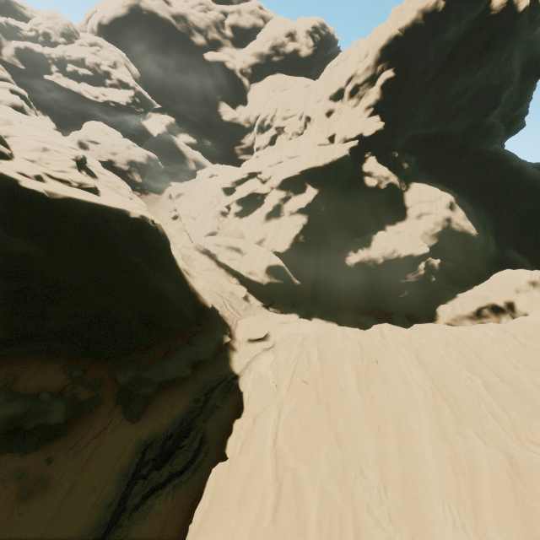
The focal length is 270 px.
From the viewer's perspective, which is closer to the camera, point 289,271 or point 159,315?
point 159,315

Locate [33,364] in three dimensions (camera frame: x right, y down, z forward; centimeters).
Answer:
(-1342, 534, 1531)

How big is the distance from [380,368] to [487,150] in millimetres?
48418

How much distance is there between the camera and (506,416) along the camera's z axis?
9750 mm

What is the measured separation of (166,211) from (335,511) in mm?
44587

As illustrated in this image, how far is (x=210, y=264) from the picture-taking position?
3506 centimetres

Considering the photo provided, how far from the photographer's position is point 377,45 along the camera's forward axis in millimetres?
33812

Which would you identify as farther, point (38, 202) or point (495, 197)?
point (495, 197)

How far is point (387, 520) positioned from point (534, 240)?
48184mm

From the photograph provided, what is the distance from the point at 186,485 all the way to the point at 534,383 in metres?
17.1

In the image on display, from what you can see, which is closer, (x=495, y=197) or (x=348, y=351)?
(x=348, y=351)

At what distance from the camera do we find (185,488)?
567 inches

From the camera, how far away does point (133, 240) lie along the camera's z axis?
1703 cm

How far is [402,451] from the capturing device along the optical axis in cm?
893

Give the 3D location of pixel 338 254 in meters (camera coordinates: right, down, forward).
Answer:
(8.48, -1.93, 33.31)

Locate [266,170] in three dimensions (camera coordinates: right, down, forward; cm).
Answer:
(-52, -1361, 3675)

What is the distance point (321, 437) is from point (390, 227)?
95.4 ft

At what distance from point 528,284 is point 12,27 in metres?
107

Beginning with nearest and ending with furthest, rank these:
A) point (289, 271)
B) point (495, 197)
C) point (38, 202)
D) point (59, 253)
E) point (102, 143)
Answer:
1. point (38, 202)
2. point (59, 253)
3. point (289, 271)
4. point (495, 197)
5. point (102, 143)

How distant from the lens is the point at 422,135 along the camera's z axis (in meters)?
40.5

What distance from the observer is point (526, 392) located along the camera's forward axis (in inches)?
417

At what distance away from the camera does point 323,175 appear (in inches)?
1280

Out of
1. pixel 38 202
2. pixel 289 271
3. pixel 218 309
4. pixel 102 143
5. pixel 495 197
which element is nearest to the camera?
pixel 38 202
